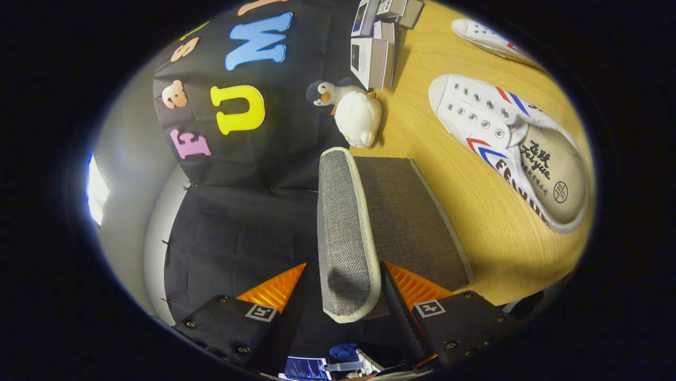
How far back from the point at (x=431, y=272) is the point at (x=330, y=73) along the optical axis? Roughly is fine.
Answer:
approximately 41 cm
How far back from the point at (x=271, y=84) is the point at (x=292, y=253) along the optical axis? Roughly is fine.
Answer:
approximately 37 cm
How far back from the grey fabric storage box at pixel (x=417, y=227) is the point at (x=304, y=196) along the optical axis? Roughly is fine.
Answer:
approximately 100 cm
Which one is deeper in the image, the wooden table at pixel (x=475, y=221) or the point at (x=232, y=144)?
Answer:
the point at (x=232, y=144)
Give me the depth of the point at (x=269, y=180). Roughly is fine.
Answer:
approximately 116 cm
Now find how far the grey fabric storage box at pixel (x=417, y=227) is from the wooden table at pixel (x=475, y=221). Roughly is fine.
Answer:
approximately 9 cm
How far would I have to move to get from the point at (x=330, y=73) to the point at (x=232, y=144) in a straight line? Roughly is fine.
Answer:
approximately 73 cm
